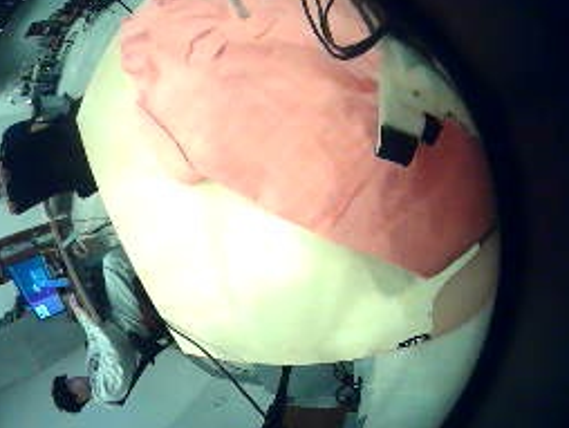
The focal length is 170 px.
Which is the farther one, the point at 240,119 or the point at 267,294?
the point at 267,294

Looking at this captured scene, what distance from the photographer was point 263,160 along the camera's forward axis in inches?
5.87

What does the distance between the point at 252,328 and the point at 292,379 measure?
38.1 cm

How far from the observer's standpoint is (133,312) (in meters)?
0.571

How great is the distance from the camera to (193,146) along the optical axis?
149mm

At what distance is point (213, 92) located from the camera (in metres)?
0.139

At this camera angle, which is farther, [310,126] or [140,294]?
[140,294]

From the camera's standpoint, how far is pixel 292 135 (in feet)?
0.467

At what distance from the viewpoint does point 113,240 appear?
1286 millimetres

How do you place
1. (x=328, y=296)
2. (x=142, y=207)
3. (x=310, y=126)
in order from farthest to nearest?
(x=142, y=207), (x=328, y=296), (x=310, y=126)

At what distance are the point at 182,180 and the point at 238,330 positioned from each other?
9.34 inches

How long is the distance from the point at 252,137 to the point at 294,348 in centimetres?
26.6

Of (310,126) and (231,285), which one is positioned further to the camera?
(231,285)

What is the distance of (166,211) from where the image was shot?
0.205 m

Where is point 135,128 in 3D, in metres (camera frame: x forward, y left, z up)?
(0.188, 0.215, 0.157)

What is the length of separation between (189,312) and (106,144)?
397 mm

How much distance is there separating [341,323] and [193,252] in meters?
0.218

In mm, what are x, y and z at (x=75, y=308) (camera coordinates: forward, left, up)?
(319, 1116, -527)

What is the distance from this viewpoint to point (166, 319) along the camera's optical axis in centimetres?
25.9

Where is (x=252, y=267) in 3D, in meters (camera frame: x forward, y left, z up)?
(0.197, 0.036, -0.064)

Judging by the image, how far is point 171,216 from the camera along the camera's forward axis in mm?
205

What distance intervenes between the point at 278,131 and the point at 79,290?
44.31 inches

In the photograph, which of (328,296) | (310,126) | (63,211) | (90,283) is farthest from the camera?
(63,211)
